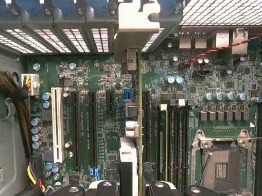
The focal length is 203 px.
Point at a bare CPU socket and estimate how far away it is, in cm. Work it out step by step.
Location: (221, 170)
Opposite edges: (191, 162), (251, 162)
Apparent size = 251 - 191 = 60 px
True size ≈ 7.6 cm
Depth = focal length * true size / apparent size = 203 * 7.6 / 60 = 25.7 cm
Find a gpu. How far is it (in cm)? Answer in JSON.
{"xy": [128, 159], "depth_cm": 12.8}
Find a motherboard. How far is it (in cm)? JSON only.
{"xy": [107, 79], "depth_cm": 23.8}
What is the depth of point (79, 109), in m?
0.24
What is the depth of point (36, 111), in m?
0.24
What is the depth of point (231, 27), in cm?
20.3
